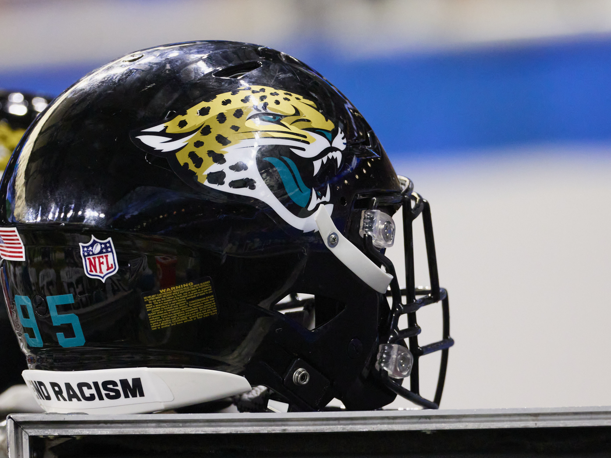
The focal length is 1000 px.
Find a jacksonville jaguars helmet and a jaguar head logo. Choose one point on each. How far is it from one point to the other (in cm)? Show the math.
Jacksonville jaguars helmet: pixel (210, 239), depth ≈ 72.7 cm
Jaguar head logo: pixel (257, 149), depth ≈ 73.8 cm
Offset in the image plane ≈ 7.5 cm
Depth offset = 73.8 − 72.7 = 1.1 cm
Straight-line distance = √(offset in the image plane² + depth offset²) = √(7.5² + 1.1²) = 7.6 cm
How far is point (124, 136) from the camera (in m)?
0.739
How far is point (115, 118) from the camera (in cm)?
74.9
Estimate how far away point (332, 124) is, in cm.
78.4
